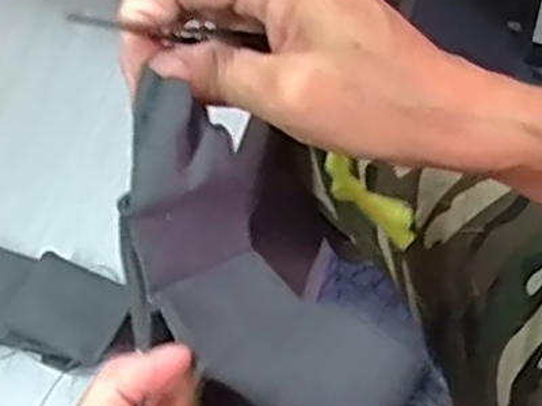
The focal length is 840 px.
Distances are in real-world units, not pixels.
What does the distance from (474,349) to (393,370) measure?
0.26 meters

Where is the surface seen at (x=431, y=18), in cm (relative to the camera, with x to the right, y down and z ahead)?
(24.5, -28.3, 125.7)

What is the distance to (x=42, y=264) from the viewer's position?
1.432ft

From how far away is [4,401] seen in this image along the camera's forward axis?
433mm

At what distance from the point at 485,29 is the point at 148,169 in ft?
3.51

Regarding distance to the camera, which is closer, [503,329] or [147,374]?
[147,374]

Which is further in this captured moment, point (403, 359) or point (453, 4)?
point (453, 4)

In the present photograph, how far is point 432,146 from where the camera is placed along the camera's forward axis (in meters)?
0.27

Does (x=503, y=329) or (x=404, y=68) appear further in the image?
(x=503, y=329)

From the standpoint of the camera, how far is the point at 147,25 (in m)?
0.27

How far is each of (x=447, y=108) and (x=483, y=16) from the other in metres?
1.03

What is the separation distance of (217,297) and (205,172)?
0.04 m

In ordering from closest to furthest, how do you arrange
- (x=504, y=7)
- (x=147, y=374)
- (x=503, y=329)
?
(x=147, y=374) → (x=503, y=329) → (x=504, y=7)

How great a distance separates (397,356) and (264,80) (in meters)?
0.09

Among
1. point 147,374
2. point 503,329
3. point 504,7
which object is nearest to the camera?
point 147,374

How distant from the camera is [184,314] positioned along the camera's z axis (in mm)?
251

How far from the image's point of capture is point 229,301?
0.26 m

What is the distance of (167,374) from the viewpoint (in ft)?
0.77

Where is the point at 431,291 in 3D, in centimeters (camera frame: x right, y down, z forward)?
(9.6, 5.3, 49.7)

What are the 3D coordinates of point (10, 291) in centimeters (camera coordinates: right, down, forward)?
(-13.1, 4.4, 43.2)

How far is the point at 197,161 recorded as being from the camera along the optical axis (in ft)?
0.86

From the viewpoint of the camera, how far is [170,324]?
249mm
